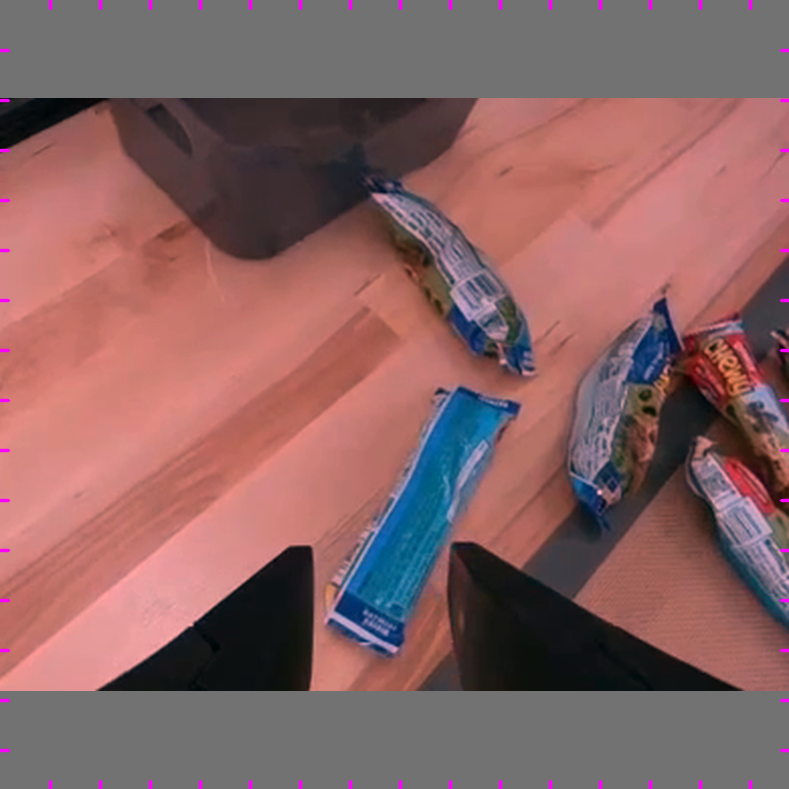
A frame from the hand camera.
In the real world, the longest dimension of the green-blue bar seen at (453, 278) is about 5 inches.
